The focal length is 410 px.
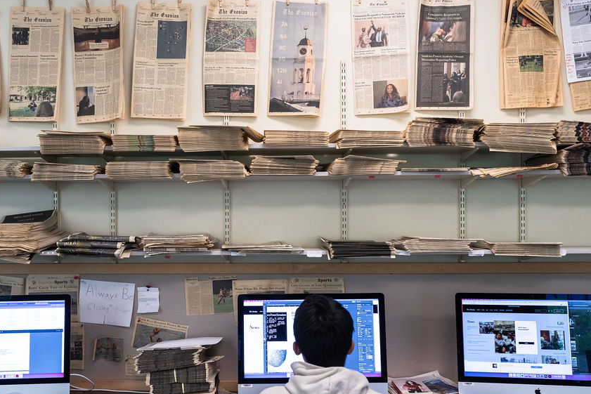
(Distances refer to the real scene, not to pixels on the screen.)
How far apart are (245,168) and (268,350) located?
30.2 inches

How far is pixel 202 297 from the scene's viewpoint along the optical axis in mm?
1950

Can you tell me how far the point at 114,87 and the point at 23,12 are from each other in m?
0.58

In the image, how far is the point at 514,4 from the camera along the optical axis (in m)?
1.94

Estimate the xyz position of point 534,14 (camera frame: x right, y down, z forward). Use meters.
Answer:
(1.11, -0.85, 1.92)

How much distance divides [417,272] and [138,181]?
1.40m

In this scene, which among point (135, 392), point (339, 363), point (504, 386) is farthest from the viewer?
point (135, 392)

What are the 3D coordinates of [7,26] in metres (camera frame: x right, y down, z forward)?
(-1.38, -0.82, 2.07)

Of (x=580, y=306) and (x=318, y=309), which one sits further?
(x=580, y=306)

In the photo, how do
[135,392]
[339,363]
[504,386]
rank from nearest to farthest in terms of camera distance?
[339,363] < [504,386] < [135,392]

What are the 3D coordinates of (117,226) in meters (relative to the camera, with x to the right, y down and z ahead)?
(-0.85, 0.14, 2.01)

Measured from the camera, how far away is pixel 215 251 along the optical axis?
176cm

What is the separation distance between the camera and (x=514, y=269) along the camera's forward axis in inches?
74.4

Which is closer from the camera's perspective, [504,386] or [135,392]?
[504,386]

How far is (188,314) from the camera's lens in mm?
1950

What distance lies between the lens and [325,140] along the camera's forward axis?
1.73m

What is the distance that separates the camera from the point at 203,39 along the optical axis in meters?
2.00

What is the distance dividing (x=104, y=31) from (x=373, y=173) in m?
1.44

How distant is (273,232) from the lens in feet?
6.48

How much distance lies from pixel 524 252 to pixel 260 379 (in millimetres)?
1218

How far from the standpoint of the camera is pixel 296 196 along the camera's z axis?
6.48 feet

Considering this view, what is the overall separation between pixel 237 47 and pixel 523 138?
133 cm
